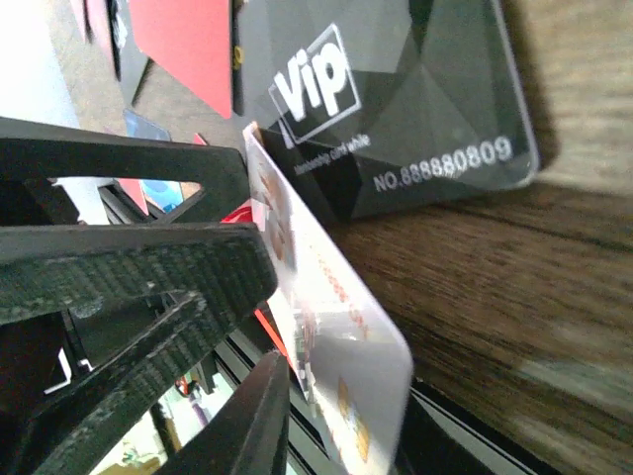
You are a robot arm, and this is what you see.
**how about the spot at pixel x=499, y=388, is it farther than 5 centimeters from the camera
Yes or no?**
Yes

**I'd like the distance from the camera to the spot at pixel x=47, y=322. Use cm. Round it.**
About 12 centimeters

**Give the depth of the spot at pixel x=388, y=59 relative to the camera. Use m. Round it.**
About 0.06 meters

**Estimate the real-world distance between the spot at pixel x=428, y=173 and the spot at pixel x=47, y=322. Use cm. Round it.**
About 12 centimeters

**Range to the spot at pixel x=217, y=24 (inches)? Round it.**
About 4 inches

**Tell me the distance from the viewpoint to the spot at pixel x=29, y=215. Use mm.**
About 108 millimeters

